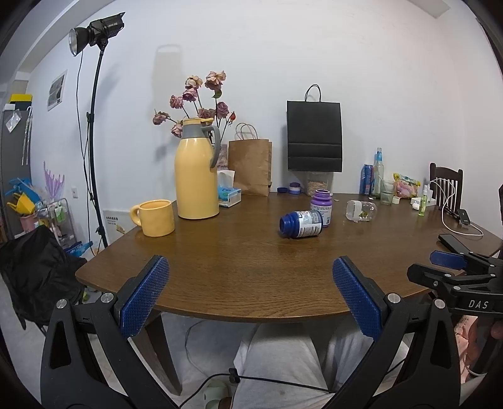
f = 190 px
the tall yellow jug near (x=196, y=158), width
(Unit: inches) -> About 5 inches.
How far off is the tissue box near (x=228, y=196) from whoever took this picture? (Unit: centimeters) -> 70 centimeters.
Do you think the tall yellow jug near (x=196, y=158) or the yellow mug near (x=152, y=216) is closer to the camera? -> I'd say the yellow mug.
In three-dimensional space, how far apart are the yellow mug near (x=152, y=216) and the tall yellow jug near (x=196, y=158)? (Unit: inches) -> I'd say 8 inches.
